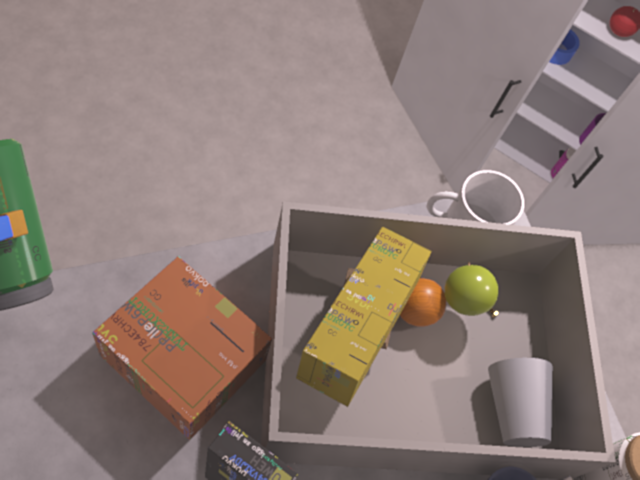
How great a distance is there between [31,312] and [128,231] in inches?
43.14

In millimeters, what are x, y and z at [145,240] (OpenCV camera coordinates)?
(-474, 1, 2031)

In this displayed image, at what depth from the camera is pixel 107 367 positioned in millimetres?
939

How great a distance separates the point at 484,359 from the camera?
3.345ft

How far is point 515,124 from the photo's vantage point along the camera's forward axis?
2.41m

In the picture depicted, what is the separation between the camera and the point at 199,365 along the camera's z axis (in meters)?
0.87

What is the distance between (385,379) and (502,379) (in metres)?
0.15

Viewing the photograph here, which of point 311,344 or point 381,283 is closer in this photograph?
point 311,344

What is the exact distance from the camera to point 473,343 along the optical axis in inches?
40.47

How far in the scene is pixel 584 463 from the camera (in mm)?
871

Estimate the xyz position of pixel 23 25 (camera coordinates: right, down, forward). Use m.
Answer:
(-0.910, -0.658, 2.295)

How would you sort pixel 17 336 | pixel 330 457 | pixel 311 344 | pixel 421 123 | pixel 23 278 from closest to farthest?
pixel 23 278, pixel 311 344, pixel 330 457, pixel 17 336, pixel 421 123

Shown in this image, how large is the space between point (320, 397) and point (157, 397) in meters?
0.21

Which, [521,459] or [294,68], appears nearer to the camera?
[521,459]

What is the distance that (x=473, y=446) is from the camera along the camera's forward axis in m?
0.84

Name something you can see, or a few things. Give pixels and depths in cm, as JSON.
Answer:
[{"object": "cup", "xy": [523, 400], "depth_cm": 92.4}, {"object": "box", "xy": [362, 317], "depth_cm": 85.6}]

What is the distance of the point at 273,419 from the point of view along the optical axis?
821 mm

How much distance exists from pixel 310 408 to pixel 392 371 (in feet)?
0.40
